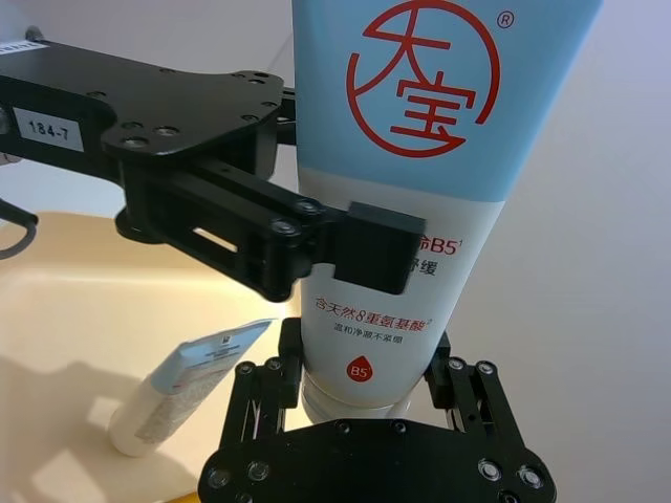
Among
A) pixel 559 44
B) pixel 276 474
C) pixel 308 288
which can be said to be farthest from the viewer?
pixel 308 288

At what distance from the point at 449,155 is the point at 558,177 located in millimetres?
323

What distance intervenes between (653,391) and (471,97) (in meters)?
0.330

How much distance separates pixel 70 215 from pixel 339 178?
357 millimetres

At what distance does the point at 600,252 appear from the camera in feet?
1.103

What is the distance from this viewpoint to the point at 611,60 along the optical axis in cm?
34.4

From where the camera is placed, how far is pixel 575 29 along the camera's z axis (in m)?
0.077

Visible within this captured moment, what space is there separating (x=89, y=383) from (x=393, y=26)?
394 millimetres

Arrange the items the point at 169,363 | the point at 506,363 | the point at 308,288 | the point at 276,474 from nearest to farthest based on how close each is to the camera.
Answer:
the point at 276,474
the point at 308,288
the point at 169,363
the point at 506,363

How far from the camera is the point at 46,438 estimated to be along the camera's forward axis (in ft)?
1.035

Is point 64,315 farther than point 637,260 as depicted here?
Yes

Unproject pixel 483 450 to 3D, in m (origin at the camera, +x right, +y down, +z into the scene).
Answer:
(0.040, 0.055, 0.113)

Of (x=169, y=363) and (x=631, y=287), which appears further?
(x=631, y=287)

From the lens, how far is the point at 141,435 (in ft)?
1.037

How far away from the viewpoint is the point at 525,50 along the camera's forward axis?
78 mm

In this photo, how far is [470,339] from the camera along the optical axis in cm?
40.4

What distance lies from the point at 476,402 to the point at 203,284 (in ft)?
1.391

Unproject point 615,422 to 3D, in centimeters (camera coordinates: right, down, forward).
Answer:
(21.6, 13.3, 31.6)

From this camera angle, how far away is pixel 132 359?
1.296ft

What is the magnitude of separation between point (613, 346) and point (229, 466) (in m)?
0.328

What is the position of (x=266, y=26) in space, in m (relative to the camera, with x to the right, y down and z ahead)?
(-0.106, -0.339, 0.617)

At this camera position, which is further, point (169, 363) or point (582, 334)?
point (582, 334)

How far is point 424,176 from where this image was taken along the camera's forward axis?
0.323 feet
